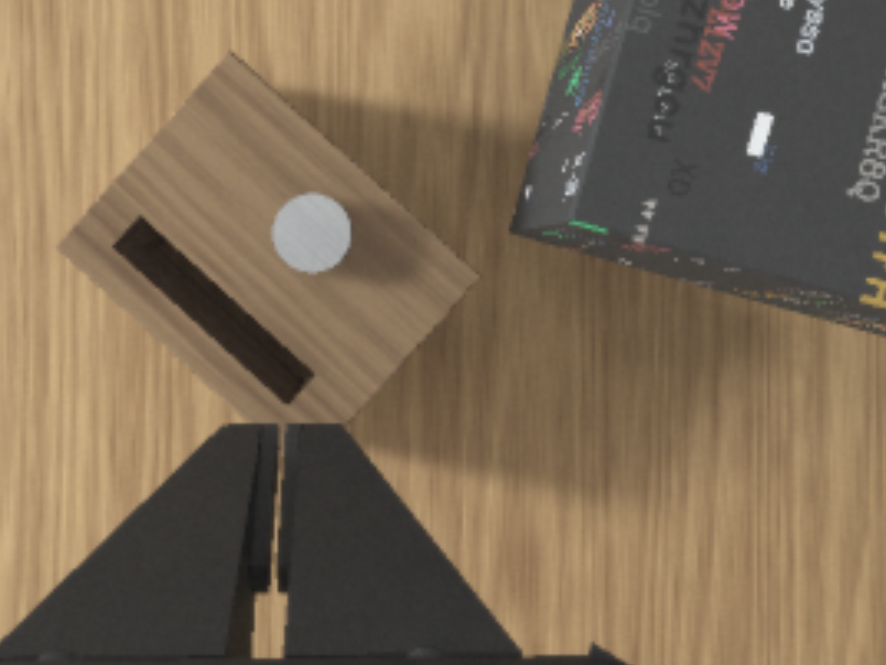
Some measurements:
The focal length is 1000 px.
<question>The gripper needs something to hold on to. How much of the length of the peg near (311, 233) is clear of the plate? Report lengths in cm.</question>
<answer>0.8</answer>
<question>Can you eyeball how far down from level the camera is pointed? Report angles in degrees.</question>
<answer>85</answer>
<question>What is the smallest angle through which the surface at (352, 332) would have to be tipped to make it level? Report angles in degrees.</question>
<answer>0</answer>
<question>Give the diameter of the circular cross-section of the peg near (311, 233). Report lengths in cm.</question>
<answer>1.5</answer>
